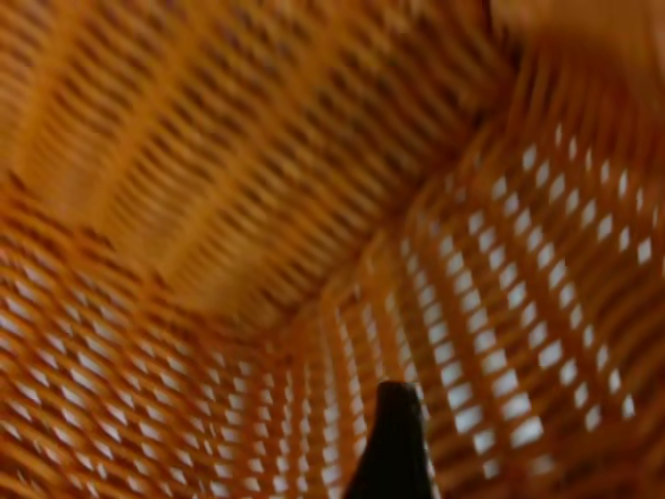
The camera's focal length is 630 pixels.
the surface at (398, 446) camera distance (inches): 4
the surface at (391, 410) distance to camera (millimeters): 111
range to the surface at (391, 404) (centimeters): 11
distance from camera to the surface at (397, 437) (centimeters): 10
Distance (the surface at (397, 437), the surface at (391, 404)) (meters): 0.01
